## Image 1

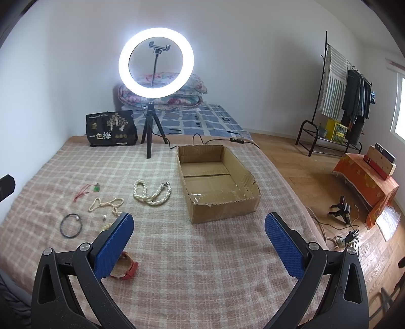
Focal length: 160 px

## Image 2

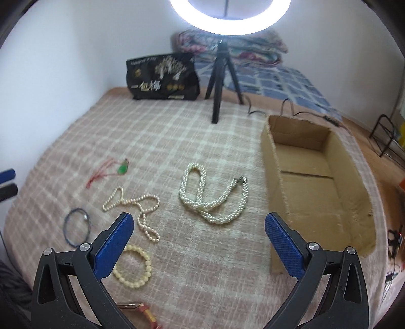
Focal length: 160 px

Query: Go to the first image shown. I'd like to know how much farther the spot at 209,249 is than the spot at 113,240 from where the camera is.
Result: 20.2 cm
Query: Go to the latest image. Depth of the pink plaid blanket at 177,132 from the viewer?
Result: 33.0 cm
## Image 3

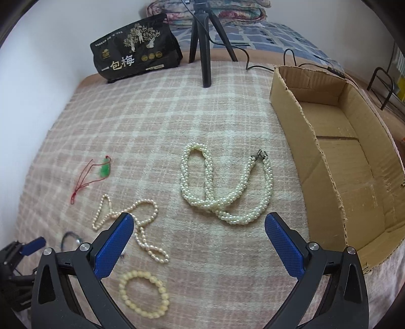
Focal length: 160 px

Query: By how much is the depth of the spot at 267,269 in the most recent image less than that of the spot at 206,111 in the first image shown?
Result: 120.4 cm
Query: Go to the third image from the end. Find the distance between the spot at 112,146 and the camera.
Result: 59.2 cm
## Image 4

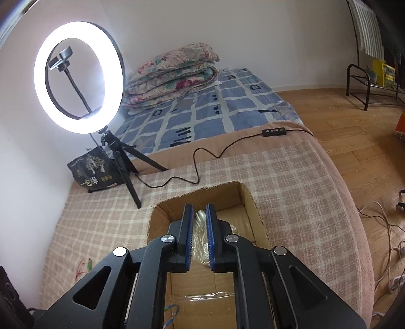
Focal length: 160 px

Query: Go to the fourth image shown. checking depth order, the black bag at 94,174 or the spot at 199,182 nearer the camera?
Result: The spot at 199,182
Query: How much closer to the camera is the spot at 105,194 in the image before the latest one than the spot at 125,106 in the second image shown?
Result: 25.7 cm
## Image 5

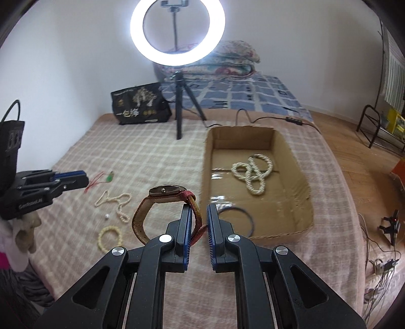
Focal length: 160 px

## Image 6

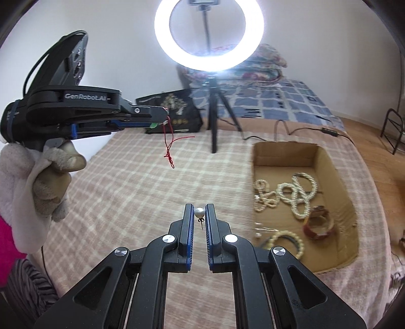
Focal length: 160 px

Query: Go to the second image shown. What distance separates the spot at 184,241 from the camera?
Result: 18.2 cm
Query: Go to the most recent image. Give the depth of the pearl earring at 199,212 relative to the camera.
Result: 13.0 cm
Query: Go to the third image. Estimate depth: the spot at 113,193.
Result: 17.8 cm
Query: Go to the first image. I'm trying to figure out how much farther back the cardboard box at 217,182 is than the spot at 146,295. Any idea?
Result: 26.9 cm
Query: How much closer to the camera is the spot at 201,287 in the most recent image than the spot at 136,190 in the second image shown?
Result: 5.5 cm
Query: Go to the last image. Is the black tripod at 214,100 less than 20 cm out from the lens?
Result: No
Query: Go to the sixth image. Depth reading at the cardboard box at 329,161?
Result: 23.2 cm
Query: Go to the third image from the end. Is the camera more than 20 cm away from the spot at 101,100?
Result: Yes
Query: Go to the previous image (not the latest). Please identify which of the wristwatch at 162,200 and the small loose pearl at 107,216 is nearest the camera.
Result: The wristwatch
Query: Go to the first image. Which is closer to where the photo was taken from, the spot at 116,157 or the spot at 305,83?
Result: The spot at 116,157
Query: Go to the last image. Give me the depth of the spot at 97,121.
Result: 15.2 cm
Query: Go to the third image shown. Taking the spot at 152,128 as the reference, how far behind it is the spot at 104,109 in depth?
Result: 5.3 cm
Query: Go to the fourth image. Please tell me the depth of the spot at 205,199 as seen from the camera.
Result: 27.4 cm
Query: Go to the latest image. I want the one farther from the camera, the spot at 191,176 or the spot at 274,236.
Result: The spot at 191,176
